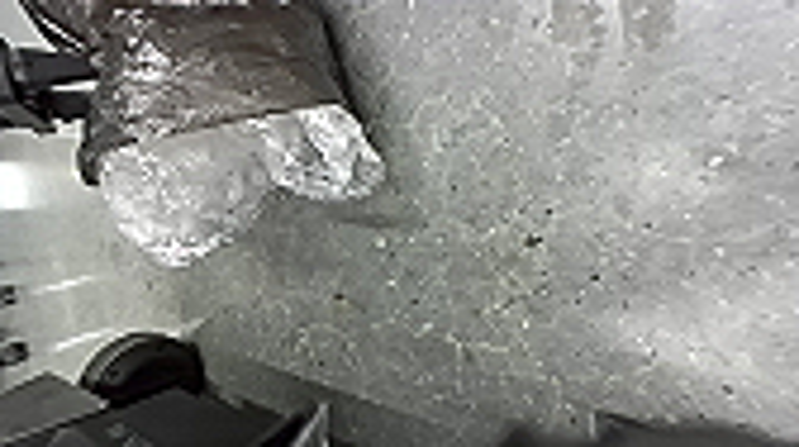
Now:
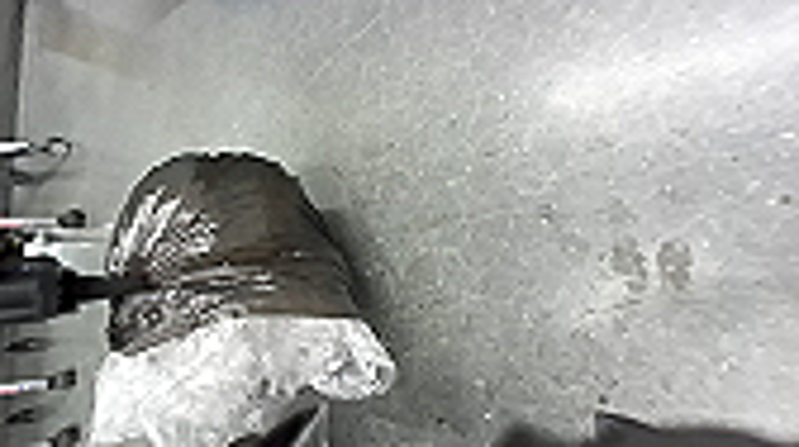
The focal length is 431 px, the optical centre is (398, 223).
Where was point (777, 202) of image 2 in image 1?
out of view
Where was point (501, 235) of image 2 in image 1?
[399, 23]
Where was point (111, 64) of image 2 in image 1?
out of view
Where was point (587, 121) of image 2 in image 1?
out of view
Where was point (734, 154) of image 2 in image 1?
out of view
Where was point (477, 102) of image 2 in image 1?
out of view
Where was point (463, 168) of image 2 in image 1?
out of view
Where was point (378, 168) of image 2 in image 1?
out of view
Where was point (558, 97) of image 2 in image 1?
out of view
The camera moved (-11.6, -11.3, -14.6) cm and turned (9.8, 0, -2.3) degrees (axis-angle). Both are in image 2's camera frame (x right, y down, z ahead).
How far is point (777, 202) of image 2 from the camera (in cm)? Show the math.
In image 1: out of view, so can't triangulate
Estimated depth ≈ 35.9 cm
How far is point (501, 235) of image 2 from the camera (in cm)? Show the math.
In image 1: (399, 23)
Lens distortion: small
Without the rotation = (399, 23) rotated by (-9.8, 0, 2.3) degrees = (405, 107)
Parallax in y = 107 - 235 = -128 px
Pixels from centre = 107 - 223 = -116 px
Depth = (focal length * move down - pixels from centre * move ahead) / parallax = (431 * (-11.3) - (-116) * (-14.6)) / (-128) = (-4870.3 - 1693.6) / (-128) = -6563.9 / (-128) = 51.3 cm
